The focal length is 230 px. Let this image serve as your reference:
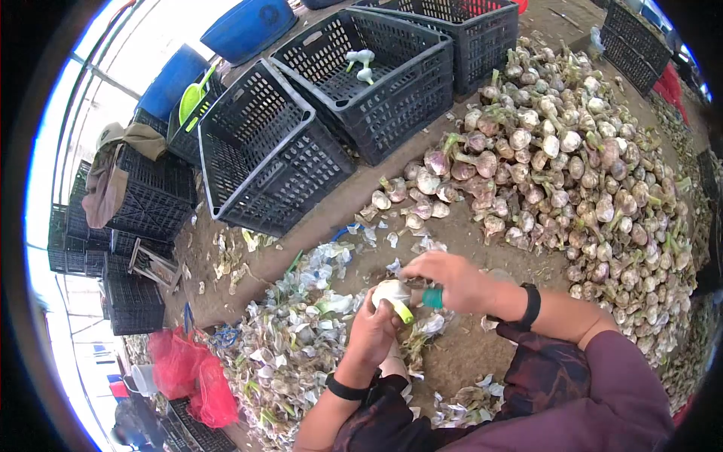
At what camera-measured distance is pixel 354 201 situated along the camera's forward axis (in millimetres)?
631

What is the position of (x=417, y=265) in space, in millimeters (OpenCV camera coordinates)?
(44, 43, 289)

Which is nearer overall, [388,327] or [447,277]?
[447,277]

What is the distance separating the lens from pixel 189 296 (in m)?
0.651

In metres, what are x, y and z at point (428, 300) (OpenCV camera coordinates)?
(0.060, 0.090, 0.290)

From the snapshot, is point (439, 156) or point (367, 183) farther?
point (367, 183)

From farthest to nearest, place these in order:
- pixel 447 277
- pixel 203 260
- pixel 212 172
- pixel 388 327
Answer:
pixel 203 260
pixel 212 172
pixel 388 327
pixel 447 277

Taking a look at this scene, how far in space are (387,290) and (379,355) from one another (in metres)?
0.103

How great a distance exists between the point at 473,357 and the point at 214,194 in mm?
763

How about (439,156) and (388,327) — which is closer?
(388,327)

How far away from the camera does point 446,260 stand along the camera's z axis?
0.284 metres

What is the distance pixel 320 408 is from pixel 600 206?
0.699 meters

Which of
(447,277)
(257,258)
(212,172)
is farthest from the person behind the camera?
(257,258)

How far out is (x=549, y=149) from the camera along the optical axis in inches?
15.80

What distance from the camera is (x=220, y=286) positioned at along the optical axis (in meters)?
0.622

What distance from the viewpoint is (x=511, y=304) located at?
0.260m

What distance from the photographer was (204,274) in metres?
0.650

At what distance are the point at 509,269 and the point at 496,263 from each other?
4.4 centimetres

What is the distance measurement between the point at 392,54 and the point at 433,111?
0.745 feet

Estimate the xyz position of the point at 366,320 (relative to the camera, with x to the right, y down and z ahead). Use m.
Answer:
(-0.022, 0.126, 0.307)

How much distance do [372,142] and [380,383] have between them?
46.5cm

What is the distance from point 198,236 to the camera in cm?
69.8

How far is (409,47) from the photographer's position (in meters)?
0.451
